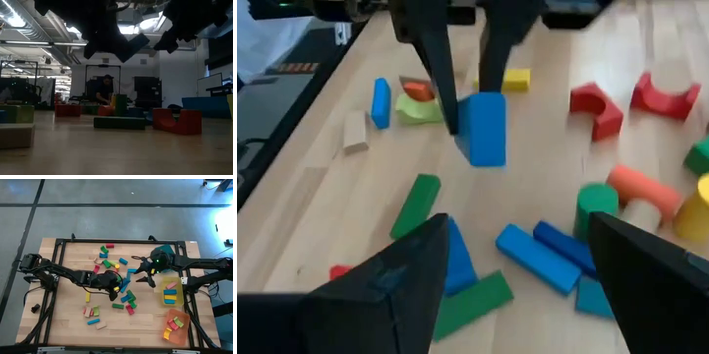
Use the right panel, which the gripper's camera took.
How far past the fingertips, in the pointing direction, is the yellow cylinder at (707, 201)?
0.116 meters from the fingertips.
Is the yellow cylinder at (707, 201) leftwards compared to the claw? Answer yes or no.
no
